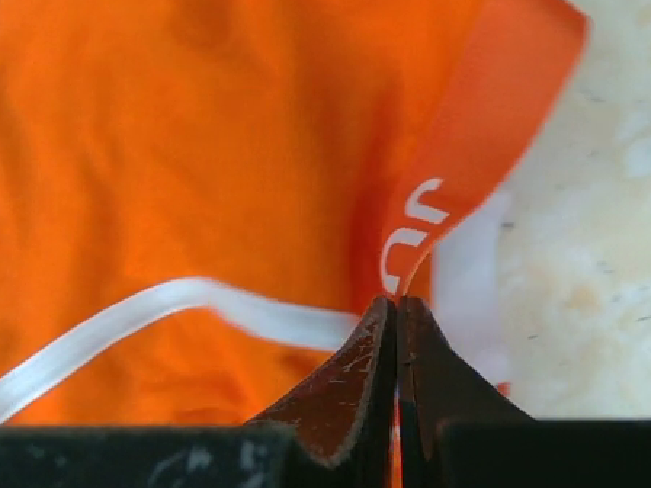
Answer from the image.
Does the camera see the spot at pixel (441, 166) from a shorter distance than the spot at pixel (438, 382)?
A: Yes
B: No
B: No
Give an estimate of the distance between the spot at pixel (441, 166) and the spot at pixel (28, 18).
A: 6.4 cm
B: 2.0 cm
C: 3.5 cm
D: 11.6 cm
D: 11.6 cm
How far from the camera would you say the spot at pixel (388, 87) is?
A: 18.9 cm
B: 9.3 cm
A: 18.9 cm
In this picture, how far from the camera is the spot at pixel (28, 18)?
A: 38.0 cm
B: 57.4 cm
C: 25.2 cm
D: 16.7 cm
D: 16.7 cm
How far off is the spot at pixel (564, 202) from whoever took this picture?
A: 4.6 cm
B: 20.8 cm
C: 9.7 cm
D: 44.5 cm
B: 20.8 cm
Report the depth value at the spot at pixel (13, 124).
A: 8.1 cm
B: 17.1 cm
B: 17.1 cm
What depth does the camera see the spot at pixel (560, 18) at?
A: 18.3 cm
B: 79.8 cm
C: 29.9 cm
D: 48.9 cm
A: 18.3 cm
